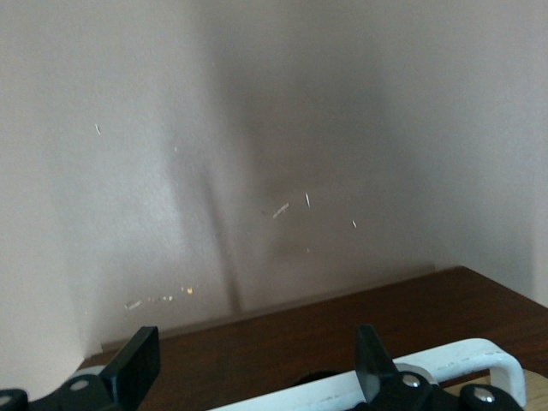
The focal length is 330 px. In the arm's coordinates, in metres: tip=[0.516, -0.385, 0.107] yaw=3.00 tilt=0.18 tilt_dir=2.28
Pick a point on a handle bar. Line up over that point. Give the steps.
Handle bar: at (463, 360)
Going straight down, the gripper lands at: (245, 256)
Gap right in the picture ≈ 0.088 m
Gap up in the picture ≈ -0.002 m
Picture right, in the arm's axes = (cos(yaw), sin(yaw)) = (cos(3.00), sin(3.00)) = (-0.990, 0.141)
Picture up, in the arm's axes = (-sin(yaw), cos(yaw)) = (-0.141, -0.990)
Move = gap right × picture right + gap up × picture up = 0.088 × (-0.990, 0.141) + (-0.002) × (-0.141, -0.990) = (-0.087, 0.014) m
Target = tip + move = (0.516, -0.385) + (-0.087, 0.014) = (0.429, -0.371) m
Length of the move = √((-0.087)² + 0.014²) = 0.088 m
Lined up to begin with (within 0.02 m)? 0.088 ≥ 0.02, so no
